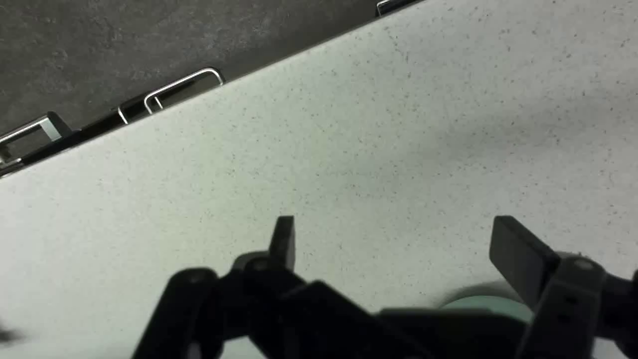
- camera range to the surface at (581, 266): 4.4 inches
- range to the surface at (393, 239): 13.4 inches
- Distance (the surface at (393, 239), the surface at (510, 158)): 4.7 inches
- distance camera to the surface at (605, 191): 11.4 inches
